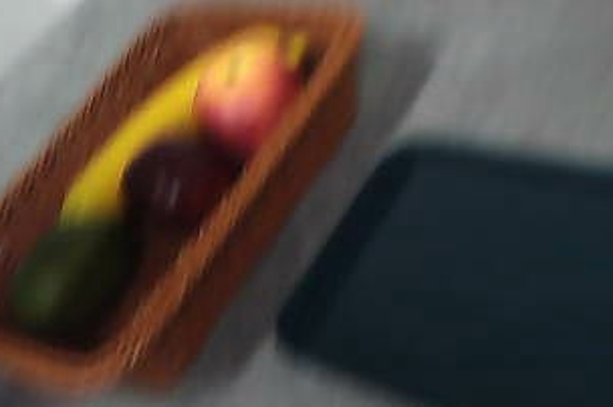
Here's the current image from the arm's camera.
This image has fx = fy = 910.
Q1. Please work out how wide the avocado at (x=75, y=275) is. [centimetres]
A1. 6

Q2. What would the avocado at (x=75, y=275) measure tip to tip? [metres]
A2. 0.08

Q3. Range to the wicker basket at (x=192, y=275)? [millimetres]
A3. 473

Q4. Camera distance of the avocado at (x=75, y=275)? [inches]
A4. 21

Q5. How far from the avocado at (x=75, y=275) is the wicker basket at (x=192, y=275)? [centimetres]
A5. 10

